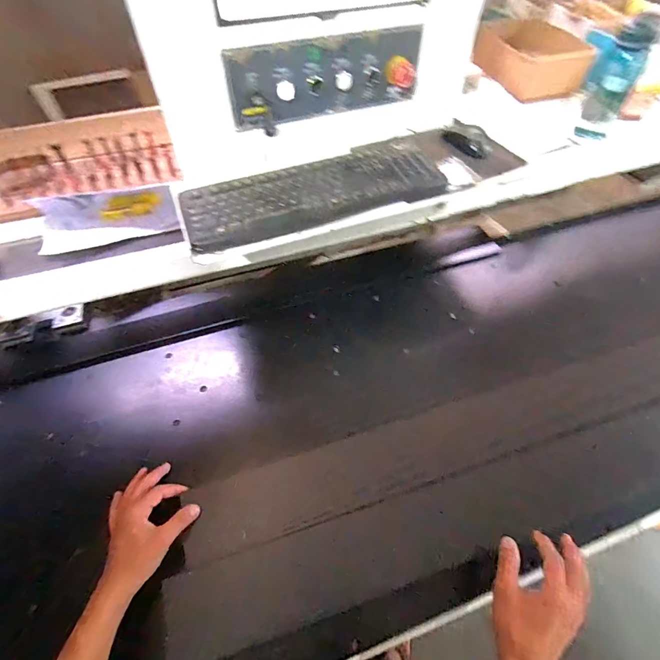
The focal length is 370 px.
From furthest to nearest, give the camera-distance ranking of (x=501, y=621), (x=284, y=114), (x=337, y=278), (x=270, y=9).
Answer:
(x=337, y=278) > (x=284, y=114) > (x=270, y=9) > (x=501, y=621)

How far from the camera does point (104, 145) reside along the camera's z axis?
2.967 feet

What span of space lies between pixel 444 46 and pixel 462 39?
0.157ft

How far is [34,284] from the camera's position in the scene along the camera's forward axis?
0.69 meters

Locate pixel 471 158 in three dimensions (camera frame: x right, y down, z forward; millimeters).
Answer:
(279, -338, 738)

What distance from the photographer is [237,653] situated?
17.52 inches

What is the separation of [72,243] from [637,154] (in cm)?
140.8

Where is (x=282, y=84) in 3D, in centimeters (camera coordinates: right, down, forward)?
(-8.6, -44.2, 67.4)

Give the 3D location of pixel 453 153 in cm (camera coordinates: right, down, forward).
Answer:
(24.6, -35.1, 74.3)

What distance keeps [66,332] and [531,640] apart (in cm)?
87.9

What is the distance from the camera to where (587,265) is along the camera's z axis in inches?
34.66

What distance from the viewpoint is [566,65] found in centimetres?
129.8

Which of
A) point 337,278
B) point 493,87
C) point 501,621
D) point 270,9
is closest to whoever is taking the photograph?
point 501,621

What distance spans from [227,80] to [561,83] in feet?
4.22

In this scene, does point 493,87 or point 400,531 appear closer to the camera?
point 400,531

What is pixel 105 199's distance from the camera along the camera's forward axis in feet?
2.56

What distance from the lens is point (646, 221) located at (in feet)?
3.01

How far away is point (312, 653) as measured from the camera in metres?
0.45

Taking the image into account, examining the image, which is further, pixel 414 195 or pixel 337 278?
pixel 337 278

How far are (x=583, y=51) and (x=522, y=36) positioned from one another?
209 mm

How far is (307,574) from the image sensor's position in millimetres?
497

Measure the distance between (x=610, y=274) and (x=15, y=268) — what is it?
121.2 centimetres

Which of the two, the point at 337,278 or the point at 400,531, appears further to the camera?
the point at 337,278
